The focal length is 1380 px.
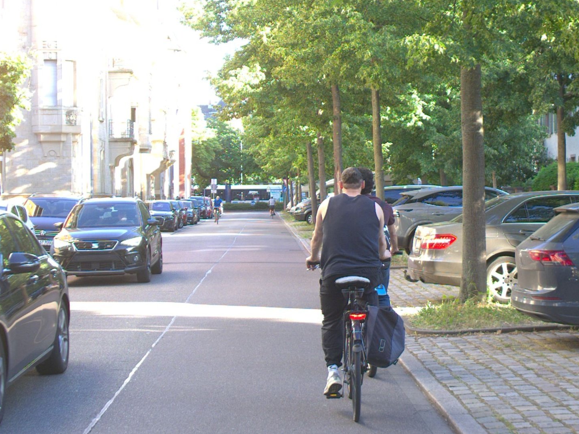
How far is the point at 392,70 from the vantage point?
25.7m

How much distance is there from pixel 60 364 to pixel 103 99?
2134 inches

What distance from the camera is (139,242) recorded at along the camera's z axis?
2430cm

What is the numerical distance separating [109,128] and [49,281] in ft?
182

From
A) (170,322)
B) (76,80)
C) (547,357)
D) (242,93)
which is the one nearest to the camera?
(547,357)

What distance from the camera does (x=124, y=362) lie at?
12.9 metres

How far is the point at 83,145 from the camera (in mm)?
59001

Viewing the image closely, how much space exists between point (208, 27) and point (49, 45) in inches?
809

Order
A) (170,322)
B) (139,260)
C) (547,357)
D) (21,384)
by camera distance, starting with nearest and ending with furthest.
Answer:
(21,384), (547,357), (170,322), (139,260)

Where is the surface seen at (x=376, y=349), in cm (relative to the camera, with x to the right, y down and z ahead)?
(57, 86, 899)

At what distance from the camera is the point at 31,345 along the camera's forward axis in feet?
32.7

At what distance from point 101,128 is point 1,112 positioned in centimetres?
2316

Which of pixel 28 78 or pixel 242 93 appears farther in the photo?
pixel 28 78

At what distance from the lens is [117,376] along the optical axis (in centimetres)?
1175

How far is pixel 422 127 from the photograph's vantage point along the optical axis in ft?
193

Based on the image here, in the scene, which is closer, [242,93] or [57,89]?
[242,93]

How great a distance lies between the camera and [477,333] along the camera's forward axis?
47.9 ft

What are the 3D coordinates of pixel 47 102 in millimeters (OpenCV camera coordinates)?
(-10338, -4873, 58753)

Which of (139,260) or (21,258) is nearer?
(21,258)

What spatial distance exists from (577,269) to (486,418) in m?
3.57

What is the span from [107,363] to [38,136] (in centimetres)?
4725

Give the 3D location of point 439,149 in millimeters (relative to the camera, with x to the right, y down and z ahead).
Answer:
(6606, -2971, 60849)

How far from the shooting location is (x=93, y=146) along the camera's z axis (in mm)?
61700
